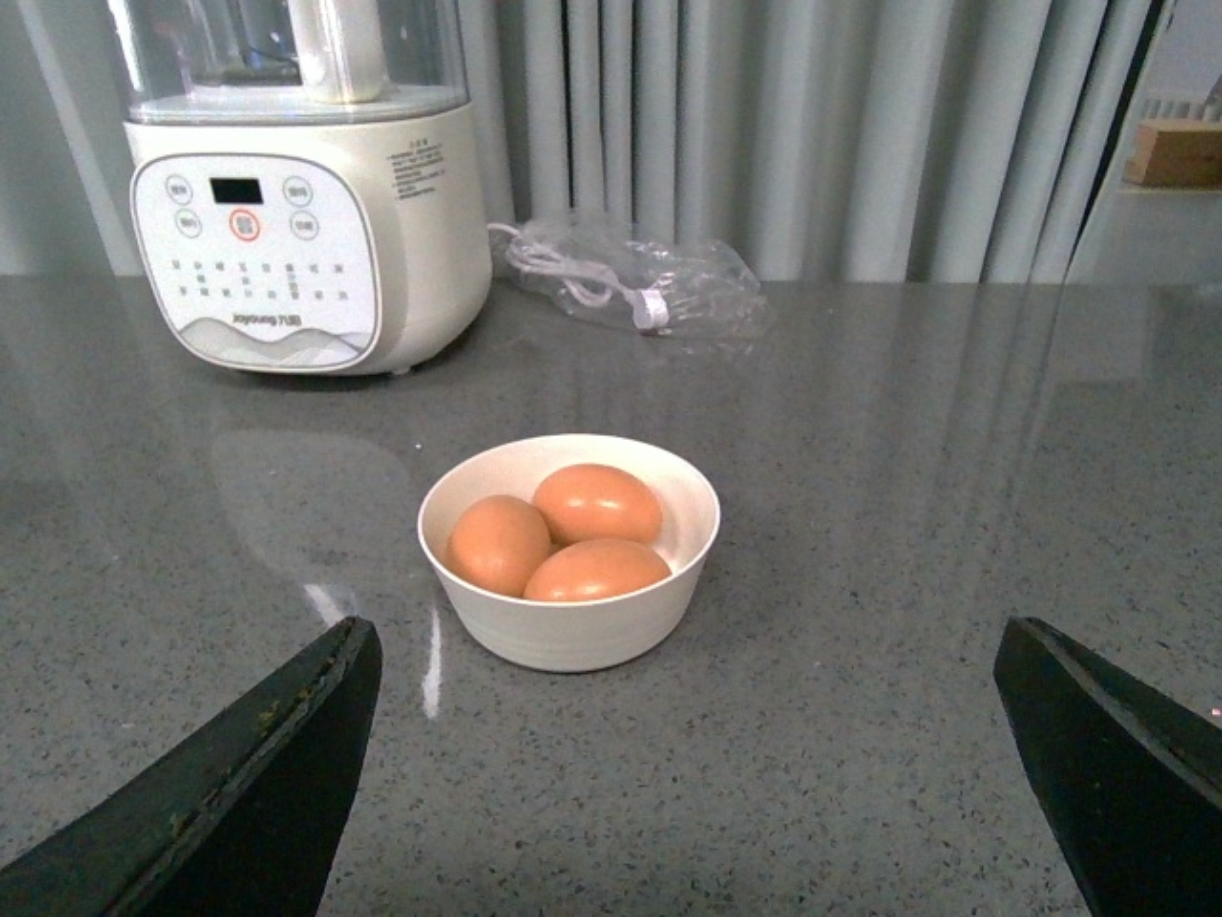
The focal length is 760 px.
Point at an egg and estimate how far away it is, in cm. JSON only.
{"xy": [499, 545], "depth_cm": 29.7}
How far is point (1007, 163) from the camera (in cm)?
66.7
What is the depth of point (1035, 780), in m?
0.09
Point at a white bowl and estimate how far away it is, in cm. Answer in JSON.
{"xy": [608, 631], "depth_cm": 27.2}
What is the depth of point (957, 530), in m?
0.37
